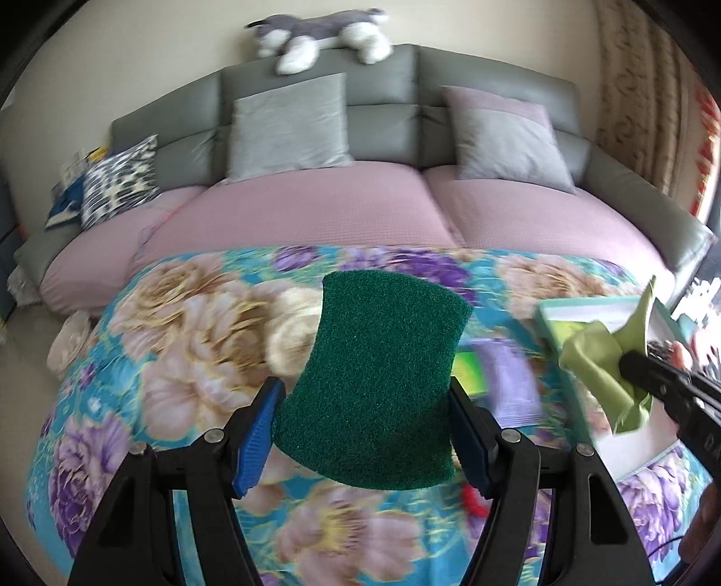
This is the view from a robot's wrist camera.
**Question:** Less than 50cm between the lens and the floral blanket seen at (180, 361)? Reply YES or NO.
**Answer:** YES.

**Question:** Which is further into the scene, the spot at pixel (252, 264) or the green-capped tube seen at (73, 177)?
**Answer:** No green-capped tube in view.

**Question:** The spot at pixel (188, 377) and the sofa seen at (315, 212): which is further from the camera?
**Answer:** sofa seen at (315, 212)

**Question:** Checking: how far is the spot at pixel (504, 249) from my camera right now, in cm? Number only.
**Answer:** 45.4

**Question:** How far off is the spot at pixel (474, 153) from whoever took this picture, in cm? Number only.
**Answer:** 64.6

